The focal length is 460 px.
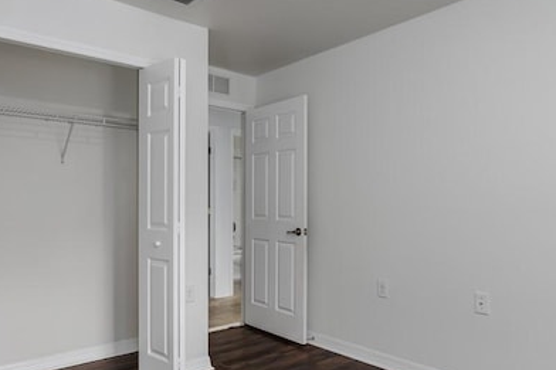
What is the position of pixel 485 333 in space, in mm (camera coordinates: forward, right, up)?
(2889, 1319, -950)

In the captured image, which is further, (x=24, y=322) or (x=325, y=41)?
(x=325, y=41)

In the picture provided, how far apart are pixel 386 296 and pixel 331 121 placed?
1548mm

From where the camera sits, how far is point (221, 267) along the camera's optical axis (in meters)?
6.14

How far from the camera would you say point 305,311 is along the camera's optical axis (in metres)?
3.97

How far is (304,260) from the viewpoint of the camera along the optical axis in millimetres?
3994

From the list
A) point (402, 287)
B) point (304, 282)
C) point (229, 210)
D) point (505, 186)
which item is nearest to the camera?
point (505, 186)

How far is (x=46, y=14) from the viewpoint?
2.79 metres

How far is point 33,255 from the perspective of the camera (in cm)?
333

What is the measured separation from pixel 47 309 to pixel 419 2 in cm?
344

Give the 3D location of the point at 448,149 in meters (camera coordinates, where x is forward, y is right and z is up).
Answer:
(3.16, 1.16, 0.23)

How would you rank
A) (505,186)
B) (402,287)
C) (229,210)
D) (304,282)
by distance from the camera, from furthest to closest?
(229,210)
(304,282)
(402,287)
(505,186)

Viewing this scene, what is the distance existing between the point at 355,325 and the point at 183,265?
159 centimetres

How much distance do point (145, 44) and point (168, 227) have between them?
1.31 metres

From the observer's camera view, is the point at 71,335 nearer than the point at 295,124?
Yes

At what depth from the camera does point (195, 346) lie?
335 cm

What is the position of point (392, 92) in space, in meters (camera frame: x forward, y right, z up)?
(3.53, 0.86, 0.69)

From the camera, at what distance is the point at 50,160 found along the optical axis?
11.3 feet

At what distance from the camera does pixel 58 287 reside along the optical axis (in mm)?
3441

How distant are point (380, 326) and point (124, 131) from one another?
8.62ft

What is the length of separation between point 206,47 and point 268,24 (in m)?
0.51

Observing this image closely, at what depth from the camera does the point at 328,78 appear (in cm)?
404

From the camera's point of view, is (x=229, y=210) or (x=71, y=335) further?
(x=229, y=210)
